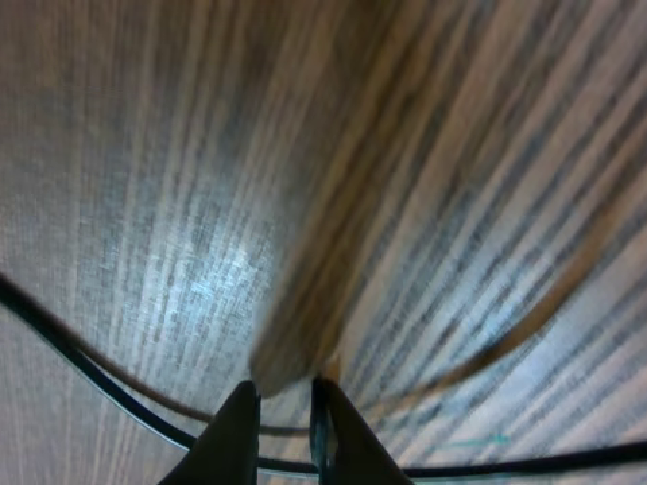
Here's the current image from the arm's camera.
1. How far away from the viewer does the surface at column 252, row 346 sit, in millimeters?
89 mm
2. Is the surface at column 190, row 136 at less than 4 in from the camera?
yes
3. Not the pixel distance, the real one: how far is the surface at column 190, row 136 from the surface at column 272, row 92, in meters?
0.015 m
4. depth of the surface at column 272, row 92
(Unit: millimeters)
61 mm
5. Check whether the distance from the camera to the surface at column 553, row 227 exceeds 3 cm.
yes
